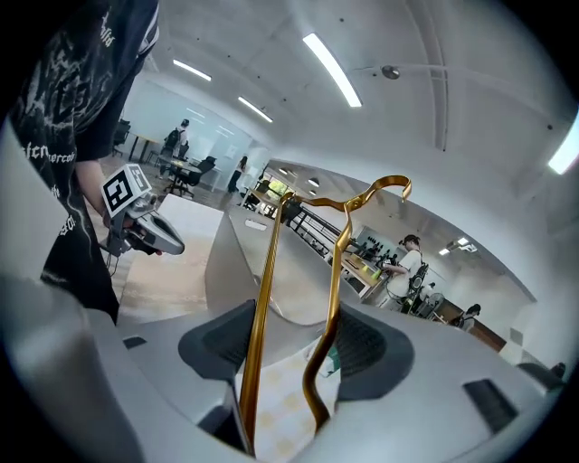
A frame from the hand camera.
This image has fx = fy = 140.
Compute the depth of the spot at pixel <261, 121> in camera coordinates.
A: 469 cm
B: 978 cm
Answer: A
does the spot at pixel <204, 127> exceed 1000 cm in distance from the camera
A: No
B: Yes
Answer: A
What is the direct line distance between the spot at pixel <261, 121> and the spot at pixel <210, 154>?
A: 247 cm
B: 120 cm
Answer: A
